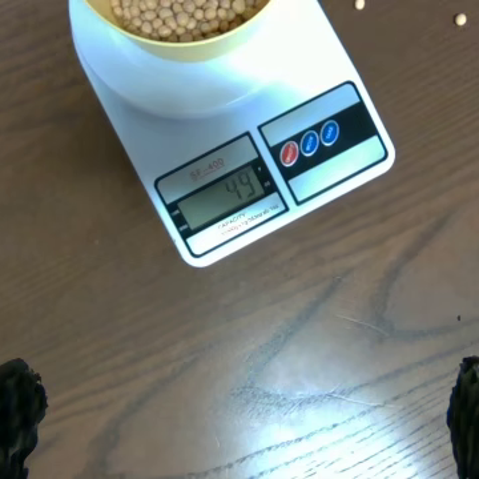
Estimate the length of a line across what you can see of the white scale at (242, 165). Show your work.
Physical size ≈ 15.0 cm
Edge pixels: (122, 141), (334, 32)
Size in pixels = sqrt((334 - 122)^2 + (141 - 32)^2) = 238 px
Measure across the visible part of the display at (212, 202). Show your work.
Physical size ≈ 5.1 cm
Edge pixels: (184, 217), (257, 180)
Size in pixels = sqrt((257 - 184)^2 + (217 - 180)^2) = 82 px
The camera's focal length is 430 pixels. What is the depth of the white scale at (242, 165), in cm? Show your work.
Depth = focal length * physical size / size in pixels = 430 * 15.0 / 238 = 27.1 cm
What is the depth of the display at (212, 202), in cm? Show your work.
Depth = focal length * physical size / size in pixels = 430 * 5.1 / 82 = 26.7 cm
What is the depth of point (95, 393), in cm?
27.9
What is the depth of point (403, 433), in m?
0.279
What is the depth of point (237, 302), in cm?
28.4
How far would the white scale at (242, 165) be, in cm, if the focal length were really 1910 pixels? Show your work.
Depth = focal length * physical size / size in pixels = 1910 * 15.0 / 238 = 120.4 cm
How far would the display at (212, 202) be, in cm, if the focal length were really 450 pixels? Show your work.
Depth = focal length * physical size / size in pixels = 450 * 5.1 / 82 = 28.0 cm
